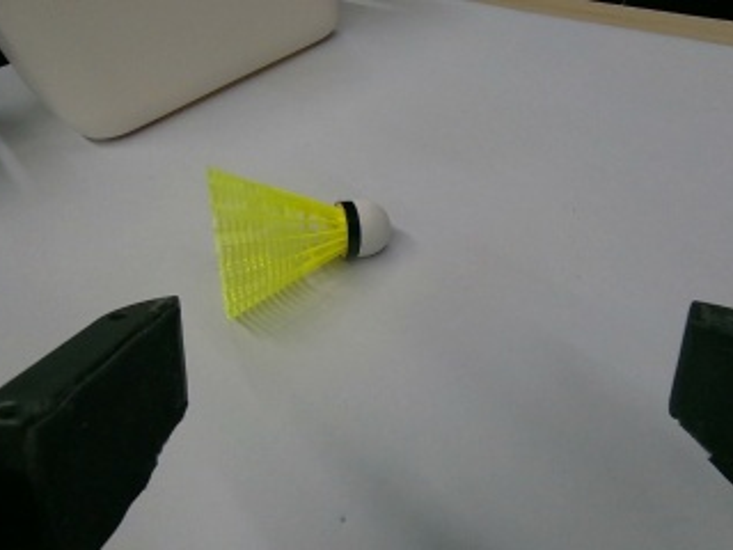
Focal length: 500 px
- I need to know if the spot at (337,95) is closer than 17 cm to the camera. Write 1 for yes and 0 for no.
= 0
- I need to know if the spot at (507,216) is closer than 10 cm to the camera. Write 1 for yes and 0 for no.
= 0
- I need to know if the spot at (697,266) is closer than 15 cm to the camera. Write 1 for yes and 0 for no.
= 0
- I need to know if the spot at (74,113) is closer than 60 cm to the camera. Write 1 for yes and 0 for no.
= 1
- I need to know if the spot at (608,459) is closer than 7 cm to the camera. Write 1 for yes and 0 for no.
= 0
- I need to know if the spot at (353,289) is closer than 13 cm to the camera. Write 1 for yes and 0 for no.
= 0
